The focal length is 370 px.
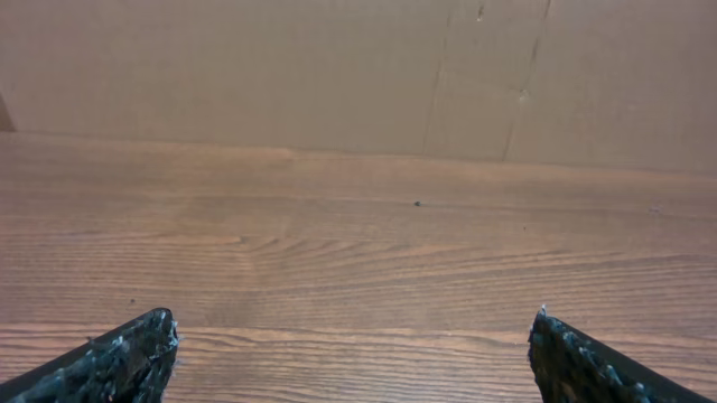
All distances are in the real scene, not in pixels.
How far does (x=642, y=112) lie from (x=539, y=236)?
1.209 feet

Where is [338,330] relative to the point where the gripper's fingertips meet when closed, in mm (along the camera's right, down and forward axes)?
(-16, 72, 204)

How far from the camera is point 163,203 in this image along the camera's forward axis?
44.1 centimetres

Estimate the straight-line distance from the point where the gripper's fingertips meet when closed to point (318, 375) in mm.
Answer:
194

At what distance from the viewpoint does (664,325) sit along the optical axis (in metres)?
0.336

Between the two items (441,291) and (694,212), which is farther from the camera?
(694,212)

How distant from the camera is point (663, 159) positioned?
0.660 metres

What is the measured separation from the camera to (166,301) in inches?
12.20

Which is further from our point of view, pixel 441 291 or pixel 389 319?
pixel 441 291

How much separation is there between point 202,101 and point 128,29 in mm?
134

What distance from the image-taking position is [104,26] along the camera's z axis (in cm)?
51.8

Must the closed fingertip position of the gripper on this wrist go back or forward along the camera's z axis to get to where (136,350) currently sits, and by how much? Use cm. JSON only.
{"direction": "back", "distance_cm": 1.8}

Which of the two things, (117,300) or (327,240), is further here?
(327,240)

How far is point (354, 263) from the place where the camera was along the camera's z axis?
37.4 cm

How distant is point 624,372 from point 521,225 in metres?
0.428

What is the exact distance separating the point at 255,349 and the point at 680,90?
754 millimetres

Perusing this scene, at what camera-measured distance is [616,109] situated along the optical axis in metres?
0.610

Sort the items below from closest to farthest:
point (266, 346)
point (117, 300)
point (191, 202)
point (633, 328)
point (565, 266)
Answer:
point (266, 346) → point (117, 300) → point (633, 328) → point (565, 266) → point (191, 202)

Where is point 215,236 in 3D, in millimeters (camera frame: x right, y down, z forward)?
(-156, 37, 393)

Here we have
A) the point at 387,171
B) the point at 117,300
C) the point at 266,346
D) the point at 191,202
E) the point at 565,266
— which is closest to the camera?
the point at 266,346

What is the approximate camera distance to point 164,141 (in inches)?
23.50

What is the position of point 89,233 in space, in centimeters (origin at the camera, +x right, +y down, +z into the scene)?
(-28.5, 3.3, 38.0)

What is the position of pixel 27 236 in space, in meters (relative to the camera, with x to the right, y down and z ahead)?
(-0.339, 0.035, 0.368)

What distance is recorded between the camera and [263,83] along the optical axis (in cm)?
56.6

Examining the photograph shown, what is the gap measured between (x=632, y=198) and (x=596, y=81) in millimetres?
197

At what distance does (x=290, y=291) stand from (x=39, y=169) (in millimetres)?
420

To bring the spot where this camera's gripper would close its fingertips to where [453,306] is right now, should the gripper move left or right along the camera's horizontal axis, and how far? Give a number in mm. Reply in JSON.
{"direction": "right", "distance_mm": 87}
